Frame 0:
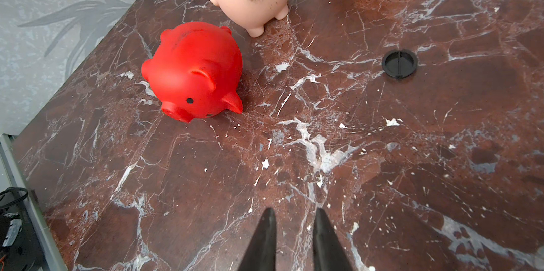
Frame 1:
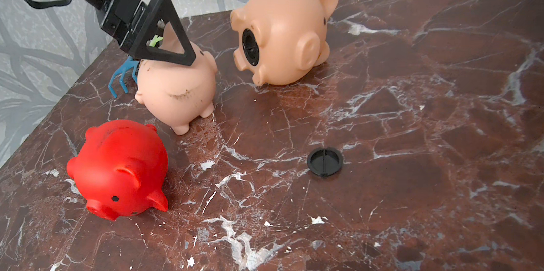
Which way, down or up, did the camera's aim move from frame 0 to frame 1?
up
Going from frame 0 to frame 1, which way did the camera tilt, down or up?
up
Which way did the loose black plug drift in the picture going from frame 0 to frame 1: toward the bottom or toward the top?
toward the bottom
